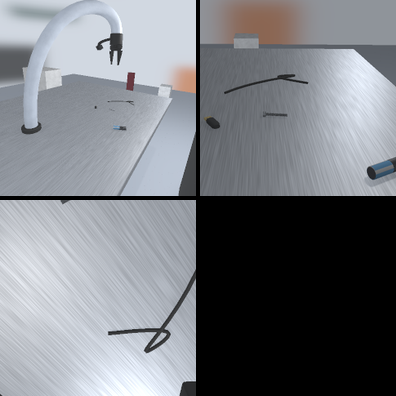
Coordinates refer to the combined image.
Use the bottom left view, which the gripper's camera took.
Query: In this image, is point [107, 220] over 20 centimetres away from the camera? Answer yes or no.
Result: Yes.
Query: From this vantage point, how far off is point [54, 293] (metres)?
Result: 0.436 metres.
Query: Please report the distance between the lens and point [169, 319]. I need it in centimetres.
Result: 46.0 centimetres.
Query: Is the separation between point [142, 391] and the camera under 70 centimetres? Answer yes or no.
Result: Yes.
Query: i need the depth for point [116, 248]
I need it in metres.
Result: 0.408 metres.
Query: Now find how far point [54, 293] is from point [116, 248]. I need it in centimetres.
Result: 9.9 centimetres.
